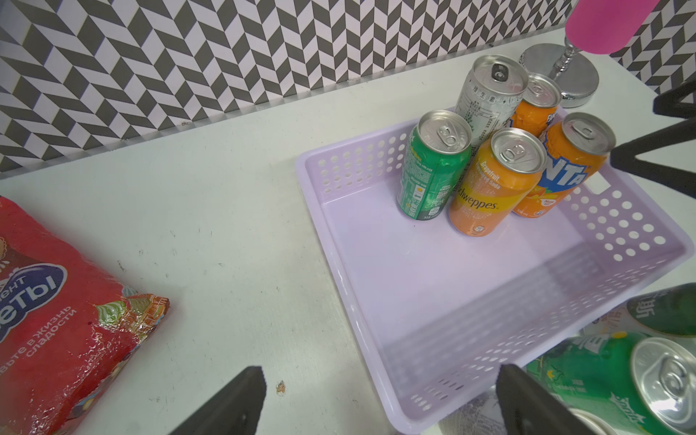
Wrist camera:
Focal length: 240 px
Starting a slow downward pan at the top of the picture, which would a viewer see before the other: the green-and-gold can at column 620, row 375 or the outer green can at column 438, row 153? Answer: the outer green can
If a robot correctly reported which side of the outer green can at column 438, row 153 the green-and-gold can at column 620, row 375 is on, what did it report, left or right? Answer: right
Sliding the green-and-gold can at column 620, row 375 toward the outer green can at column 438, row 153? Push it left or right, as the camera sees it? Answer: left
